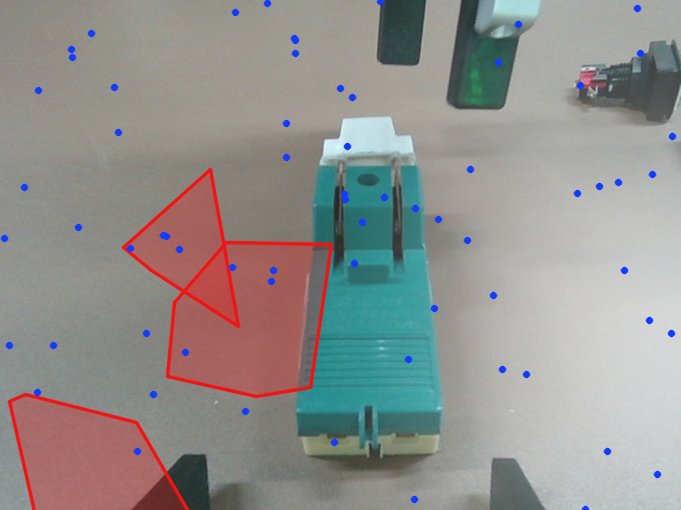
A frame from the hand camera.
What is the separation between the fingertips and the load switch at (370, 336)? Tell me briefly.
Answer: Roughly 5.2 cm.
